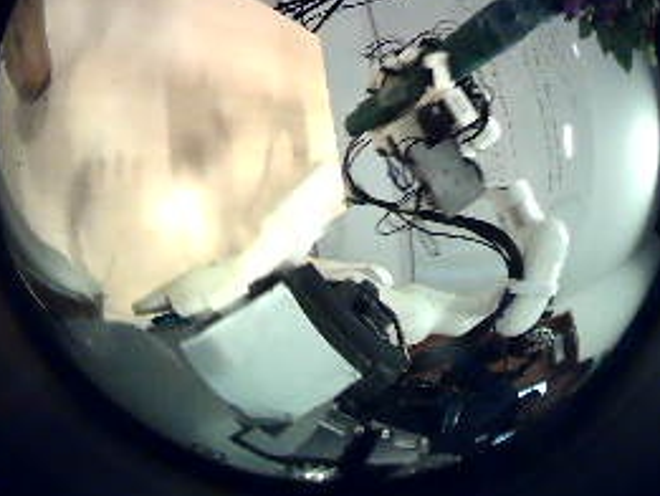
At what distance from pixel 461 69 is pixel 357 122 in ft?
0.407

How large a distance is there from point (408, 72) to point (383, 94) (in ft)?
0.113

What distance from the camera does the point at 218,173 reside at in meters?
0.360

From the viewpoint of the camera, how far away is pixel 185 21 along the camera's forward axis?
14.0 cm

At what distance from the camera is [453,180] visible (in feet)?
0.422

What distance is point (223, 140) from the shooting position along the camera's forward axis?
13.50 inches

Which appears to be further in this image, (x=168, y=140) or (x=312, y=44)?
(x=312, y=44)

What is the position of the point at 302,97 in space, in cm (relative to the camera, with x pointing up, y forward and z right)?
(47.5, 49.1, -10.2)

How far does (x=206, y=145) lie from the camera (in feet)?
1.036

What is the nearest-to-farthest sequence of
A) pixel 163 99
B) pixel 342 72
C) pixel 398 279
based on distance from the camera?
pixel 163 99 → pixel 342 72 → pixel 398 279

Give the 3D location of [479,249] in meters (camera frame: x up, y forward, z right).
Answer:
(-0.117, 1.057, 0.874)

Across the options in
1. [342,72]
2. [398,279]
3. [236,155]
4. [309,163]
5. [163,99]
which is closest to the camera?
[163,99]

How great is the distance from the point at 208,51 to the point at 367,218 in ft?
3.960

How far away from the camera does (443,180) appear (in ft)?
0.431

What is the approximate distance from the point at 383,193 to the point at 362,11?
123.9 centimetres

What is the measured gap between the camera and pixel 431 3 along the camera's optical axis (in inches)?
13.86

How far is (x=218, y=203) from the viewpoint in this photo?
0.381 meters

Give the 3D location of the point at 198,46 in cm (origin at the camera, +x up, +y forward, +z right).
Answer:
(36.3, 19.7, -30.7)

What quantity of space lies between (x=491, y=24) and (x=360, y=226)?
1.300m

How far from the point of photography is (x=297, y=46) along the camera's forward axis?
39.5 cm

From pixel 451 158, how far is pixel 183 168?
0.420m

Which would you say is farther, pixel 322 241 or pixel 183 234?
pixel 322 241

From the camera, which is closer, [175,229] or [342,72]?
[175,229]
